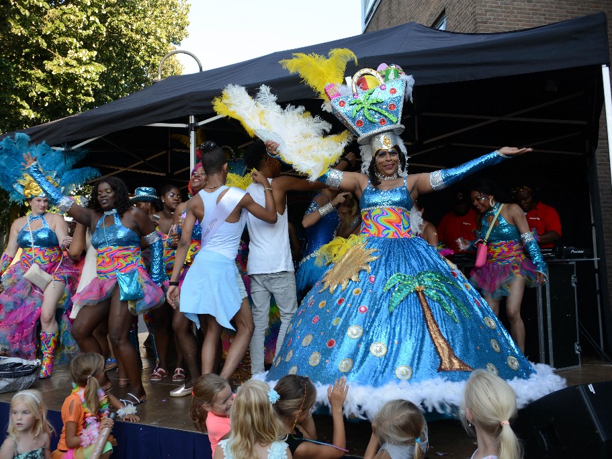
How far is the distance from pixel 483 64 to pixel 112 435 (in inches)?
140

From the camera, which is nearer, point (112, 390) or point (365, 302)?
point (365, 302)

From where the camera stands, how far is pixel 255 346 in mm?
4447

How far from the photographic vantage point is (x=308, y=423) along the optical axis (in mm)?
3095

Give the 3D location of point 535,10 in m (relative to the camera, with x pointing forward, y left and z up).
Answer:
(9.57, -3.63, 3.47)

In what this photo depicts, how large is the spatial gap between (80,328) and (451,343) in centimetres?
283

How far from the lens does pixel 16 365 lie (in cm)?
519

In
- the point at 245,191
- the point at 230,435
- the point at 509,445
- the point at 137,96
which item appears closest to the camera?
the point at 509,445

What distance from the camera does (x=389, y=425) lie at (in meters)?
2.65

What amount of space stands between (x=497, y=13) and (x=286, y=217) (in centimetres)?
657

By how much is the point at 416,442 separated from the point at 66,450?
236cm

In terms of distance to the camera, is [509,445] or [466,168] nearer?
[509,445]

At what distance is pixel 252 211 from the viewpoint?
4.15 metres

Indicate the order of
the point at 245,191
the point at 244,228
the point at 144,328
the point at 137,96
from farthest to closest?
the point at 144,328 > the point at 137,96 > the point at 244,228 > the point at 245,191

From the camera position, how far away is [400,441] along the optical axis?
8.67 ft

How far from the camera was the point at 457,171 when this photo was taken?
12.8 ft

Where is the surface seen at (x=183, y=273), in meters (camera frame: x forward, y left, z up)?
(5.13, 1.06, -0.38)

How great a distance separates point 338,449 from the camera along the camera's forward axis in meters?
2.91

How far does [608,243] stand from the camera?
937 cm

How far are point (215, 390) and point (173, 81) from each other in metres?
6.15

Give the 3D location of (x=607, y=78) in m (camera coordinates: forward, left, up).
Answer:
(4.04, -2.01, 1.01)

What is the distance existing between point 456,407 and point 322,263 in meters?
1.94
